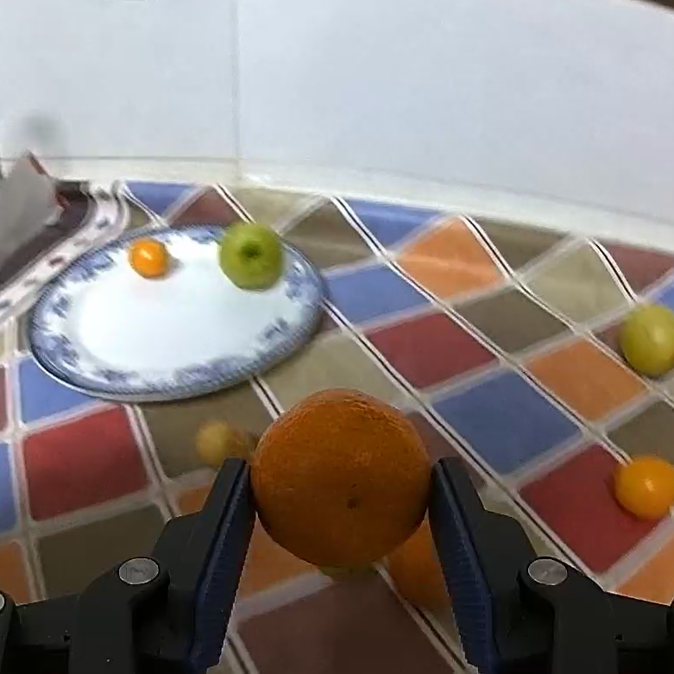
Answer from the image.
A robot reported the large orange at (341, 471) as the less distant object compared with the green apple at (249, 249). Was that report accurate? Yes
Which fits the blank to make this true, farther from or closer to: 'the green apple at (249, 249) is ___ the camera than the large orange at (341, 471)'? Farther from
